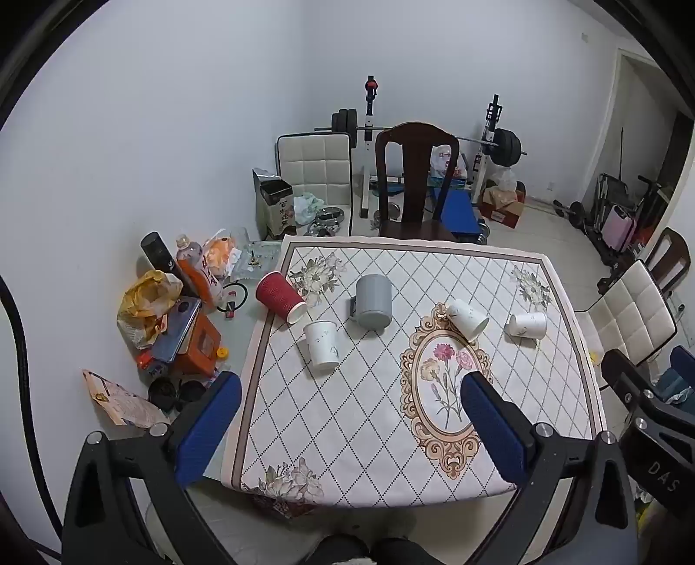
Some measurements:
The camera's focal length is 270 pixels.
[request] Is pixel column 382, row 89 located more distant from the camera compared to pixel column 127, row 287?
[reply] Yes
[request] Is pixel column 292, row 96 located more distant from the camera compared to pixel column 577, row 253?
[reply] No
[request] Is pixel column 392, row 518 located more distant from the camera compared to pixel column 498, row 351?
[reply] Yes
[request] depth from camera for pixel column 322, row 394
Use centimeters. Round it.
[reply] 52
